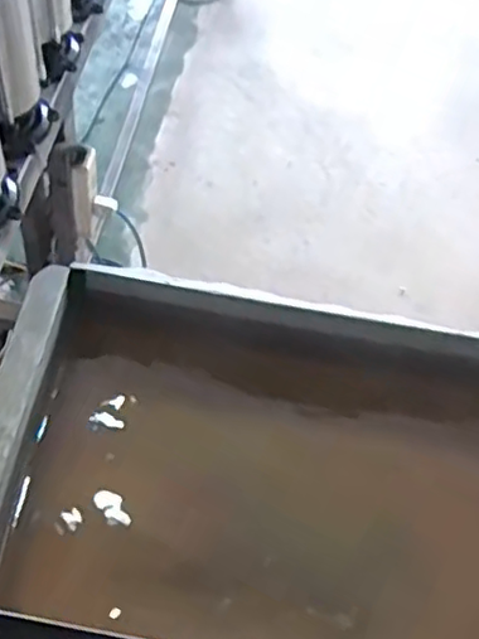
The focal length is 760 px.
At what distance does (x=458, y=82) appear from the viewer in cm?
266.0

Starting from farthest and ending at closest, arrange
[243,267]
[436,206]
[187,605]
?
[436,206]
[243,267]
[187,605]

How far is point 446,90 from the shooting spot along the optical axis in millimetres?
2624

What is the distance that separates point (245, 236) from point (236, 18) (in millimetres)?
1045

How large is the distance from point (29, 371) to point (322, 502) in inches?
17.10

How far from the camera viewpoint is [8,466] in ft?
2.533

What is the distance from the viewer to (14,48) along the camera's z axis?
3.139ft

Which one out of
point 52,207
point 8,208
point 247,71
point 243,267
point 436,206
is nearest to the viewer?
point 8,208

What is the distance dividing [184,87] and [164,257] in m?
0.752

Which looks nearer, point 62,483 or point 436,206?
point 62,483

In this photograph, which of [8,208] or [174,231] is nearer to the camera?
[8,208]

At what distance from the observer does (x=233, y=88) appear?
244.9 cm

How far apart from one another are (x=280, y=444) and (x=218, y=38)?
1.948m

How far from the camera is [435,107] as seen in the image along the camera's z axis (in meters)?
2.571

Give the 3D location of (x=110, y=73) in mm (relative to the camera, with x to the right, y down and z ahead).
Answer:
(-417, -783, 2484)

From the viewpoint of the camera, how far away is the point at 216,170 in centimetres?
226.2

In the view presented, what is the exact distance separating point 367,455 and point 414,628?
24.1cm

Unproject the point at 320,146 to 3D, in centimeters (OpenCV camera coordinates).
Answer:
(24.2, -51.9, 239.4)

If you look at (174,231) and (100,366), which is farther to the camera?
(174,231)

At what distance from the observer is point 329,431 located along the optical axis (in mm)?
1034

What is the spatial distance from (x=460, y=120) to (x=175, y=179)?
3.099 feet

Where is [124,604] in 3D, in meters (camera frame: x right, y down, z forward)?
(-0.131, 0.326, 0.838)

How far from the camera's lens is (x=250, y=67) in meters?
2.528
